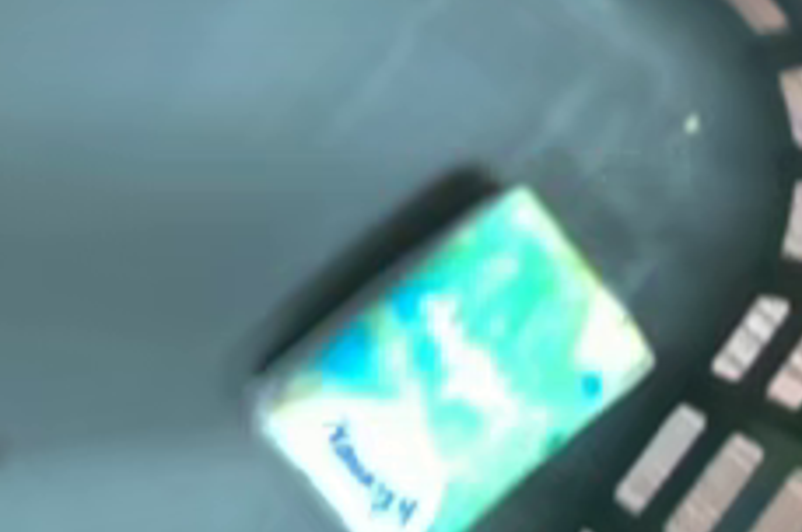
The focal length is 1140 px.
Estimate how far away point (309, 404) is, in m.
0.239
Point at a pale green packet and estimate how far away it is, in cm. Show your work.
Position in the image: (485, 351)
Edges: (320, 493), (591, 267)
Apparent size = sqrt((591 - 320)**2 + (493 - 267)**2) = 353 px
Physical size ~ 7.5 cm
Depth = focal length * physical size / apparent size = 1140 * 7.5 / 353 = 24.2 cm
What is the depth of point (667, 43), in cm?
26.2
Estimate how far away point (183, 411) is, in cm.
26.2
